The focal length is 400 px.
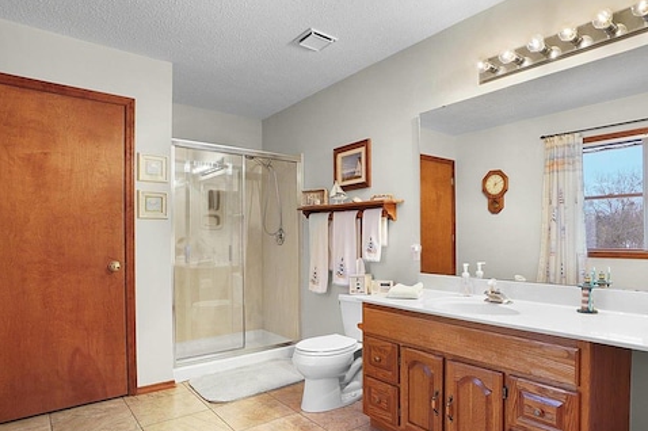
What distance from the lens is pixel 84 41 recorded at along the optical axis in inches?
116

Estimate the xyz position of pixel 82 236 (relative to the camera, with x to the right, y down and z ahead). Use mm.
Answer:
(-1610, 152, 2877)

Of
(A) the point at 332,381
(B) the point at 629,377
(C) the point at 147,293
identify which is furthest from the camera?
(C) the point at 147,293

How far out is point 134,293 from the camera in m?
3.02

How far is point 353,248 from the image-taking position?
3.11 metres

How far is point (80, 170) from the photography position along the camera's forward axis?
290cm

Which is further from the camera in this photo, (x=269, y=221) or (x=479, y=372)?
(x=269, y=221)

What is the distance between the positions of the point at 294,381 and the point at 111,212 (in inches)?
71.8

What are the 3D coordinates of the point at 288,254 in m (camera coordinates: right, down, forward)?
(-0.34, 0.39, 4.02)

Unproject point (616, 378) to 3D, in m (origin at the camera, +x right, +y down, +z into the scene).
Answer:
(1.17, 0.66, 1.45)

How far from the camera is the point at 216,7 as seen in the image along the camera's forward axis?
242cm

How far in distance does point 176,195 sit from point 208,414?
1.96 meters

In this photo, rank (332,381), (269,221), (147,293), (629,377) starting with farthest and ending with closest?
(269,221) → (147,293) → (332,381) → (629,377)

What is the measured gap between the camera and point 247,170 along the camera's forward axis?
4.01 m

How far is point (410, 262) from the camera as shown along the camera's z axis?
8.86 ft

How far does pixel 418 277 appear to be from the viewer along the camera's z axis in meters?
2.63

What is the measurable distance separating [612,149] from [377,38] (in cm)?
161

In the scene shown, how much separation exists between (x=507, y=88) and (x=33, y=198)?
2.95m

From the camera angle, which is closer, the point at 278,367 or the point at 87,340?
the point at 87,340

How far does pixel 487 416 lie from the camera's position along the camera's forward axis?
5.20 feet

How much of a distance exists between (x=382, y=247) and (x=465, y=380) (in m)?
1.33

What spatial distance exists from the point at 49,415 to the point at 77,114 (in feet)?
6.52
